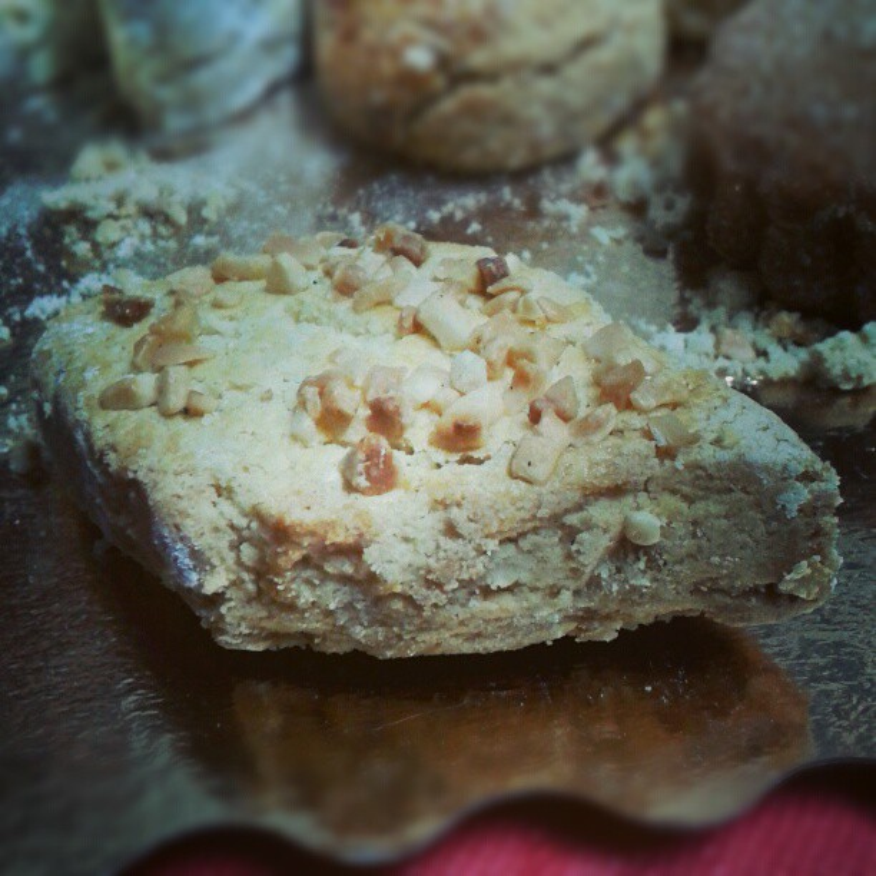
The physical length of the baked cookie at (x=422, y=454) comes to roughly 62 millimetres.
